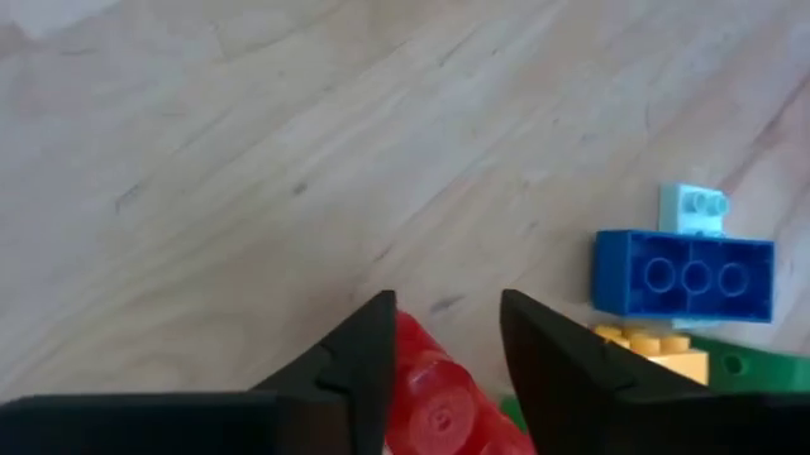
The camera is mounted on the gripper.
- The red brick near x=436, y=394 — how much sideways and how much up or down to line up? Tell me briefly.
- You'd go 4 mm to the left and 8 mm down.
